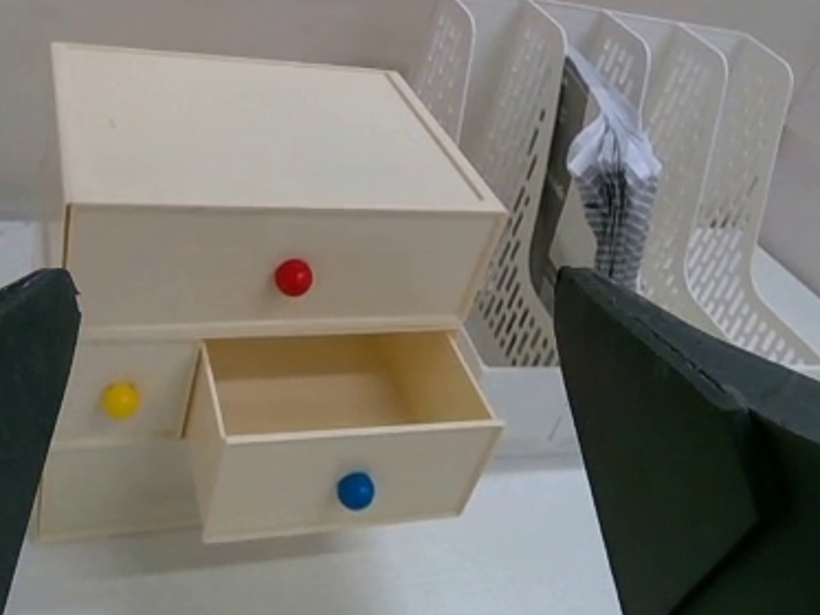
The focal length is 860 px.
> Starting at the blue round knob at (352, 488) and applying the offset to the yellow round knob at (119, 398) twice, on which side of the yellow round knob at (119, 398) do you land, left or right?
left
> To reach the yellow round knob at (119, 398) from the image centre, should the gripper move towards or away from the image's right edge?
away from
